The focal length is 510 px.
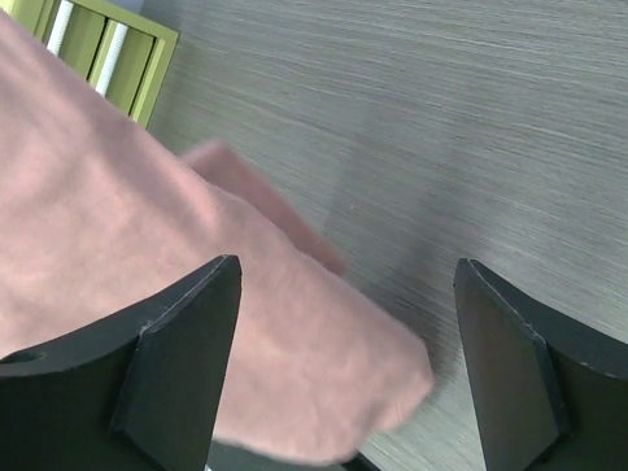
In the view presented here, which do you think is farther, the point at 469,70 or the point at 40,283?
the point at 469,70

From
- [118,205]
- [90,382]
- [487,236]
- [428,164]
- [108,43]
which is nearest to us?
[90,382]

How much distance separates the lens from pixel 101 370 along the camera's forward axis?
0.073 metres

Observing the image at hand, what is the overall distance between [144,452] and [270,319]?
184 mm

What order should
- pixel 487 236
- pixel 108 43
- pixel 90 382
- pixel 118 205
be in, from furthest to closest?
pixel 108 43 → pixel 487 236 → pixel 118 205 → pixel 90 382

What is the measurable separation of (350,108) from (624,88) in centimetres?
21.9

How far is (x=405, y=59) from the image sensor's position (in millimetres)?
410

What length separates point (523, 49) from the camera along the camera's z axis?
344 mm

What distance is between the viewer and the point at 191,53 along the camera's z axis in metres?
0.616

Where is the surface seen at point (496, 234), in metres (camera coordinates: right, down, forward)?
(0.128, -0.001, 0.349)

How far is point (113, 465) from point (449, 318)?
1.047ft

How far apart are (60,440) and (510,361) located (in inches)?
3.00

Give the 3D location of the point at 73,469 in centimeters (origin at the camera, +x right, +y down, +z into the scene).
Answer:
(-3.1, 3.0, 7.0)

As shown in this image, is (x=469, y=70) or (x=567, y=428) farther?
(x=469, y=70)

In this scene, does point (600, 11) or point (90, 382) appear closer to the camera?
point (90, 382)

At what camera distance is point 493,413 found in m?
0.110

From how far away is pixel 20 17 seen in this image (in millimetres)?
521

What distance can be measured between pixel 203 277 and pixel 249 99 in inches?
17.34

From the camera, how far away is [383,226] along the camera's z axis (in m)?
0.413

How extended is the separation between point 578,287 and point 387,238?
0.149 meters

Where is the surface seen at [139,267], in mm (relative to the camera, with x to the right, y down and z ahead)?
(-80, 15, 242)

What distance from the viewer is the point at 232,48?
56.3cm

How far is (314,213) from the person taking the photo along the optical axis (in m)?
0.463
